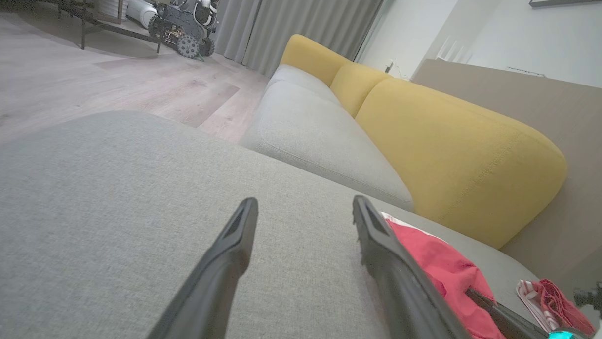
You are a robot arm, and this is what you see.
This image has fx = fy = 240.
Quick one: depth of the garment near (446, 276) in cm?
Answer: 26.5cm
Which is more close to camera, pixel (549, 212) or pixel (365, 10)?
Answer: Pixel (549, 212)
Which is the closer of the two, pixel (523, 9) or pixel (557, 21)?
Answer: Pixel (557, 21)
Q: distance between pixel (197, 106) and the garment near (446, 276) in cm?
Answer: 157.9cm
Could you tell me how far apart pixel (125, 179) and pixel (365, 10) really are in cm?
Answer: 381.8cm
Looking at this photo, what's the depth of pixel (197, 106) in cm?
Answer: 152.3cm
Along the viewing direction, how far away is pixel (120, 198) in cm?
Answer: 24.5cm
